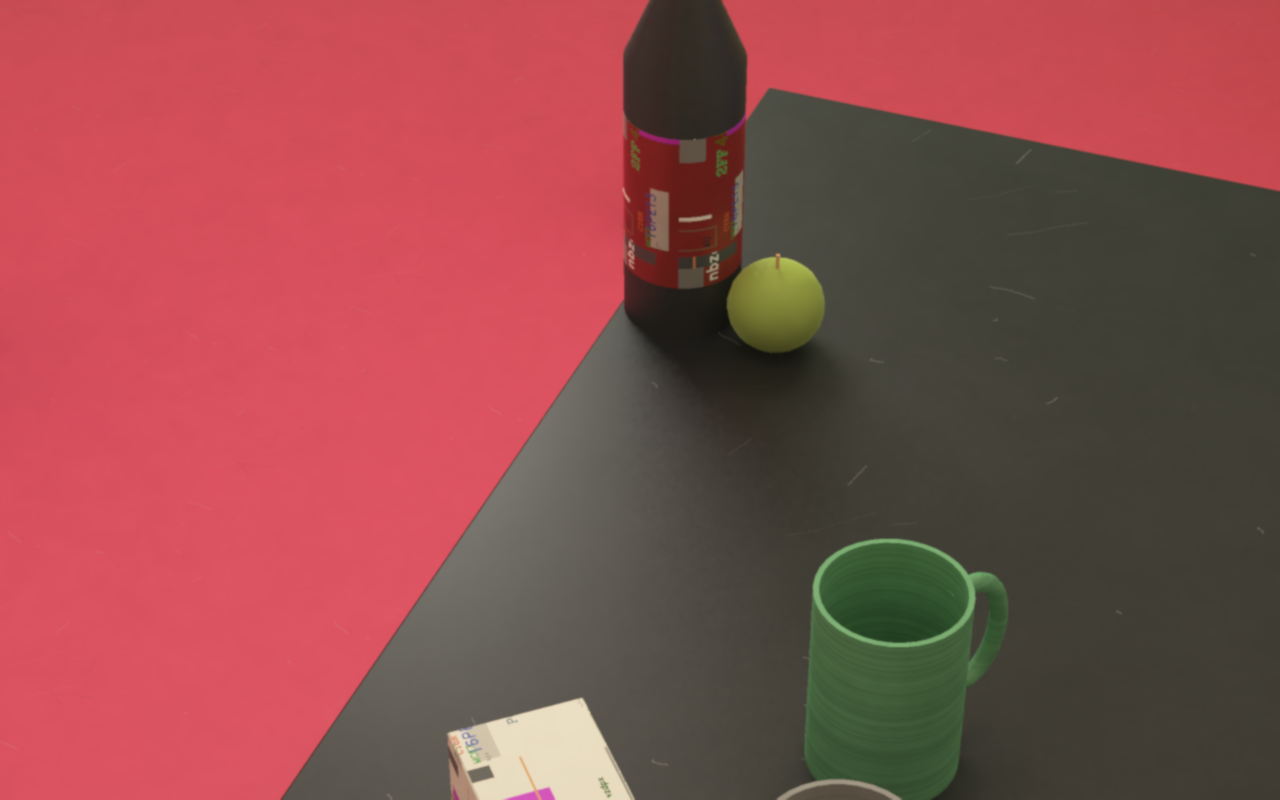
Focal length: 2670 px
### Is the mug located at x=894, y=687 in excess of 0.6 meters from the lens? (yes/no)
Yes

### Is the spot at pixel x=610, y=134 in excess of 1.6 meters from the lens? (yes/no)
Yes

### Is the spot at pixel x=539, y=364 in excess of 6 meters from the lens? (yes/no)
No

